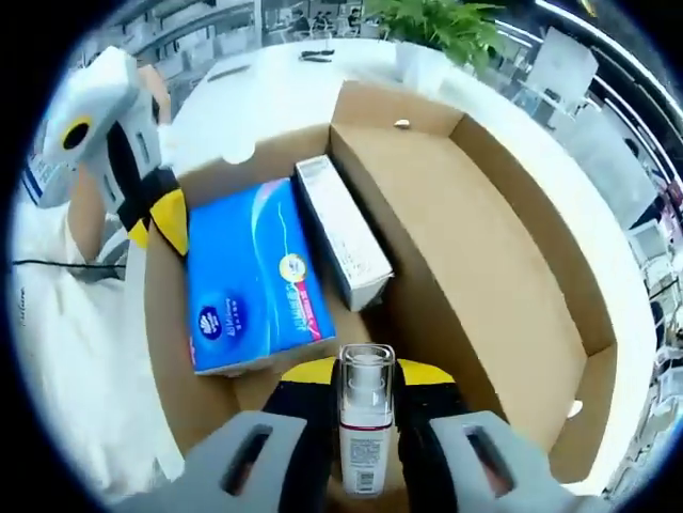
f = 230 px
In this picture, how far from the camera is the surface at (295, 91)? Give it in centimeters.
38.2 centimeters.
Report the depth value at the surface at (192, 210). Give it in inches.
5.8 inches.
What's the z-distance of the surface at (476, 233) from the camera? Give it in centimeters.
13.8 centimeters.
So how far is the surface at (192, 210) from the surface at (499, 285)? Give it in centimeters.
23.7 centimeters.
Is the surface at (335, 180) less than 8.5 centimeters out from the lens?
No.
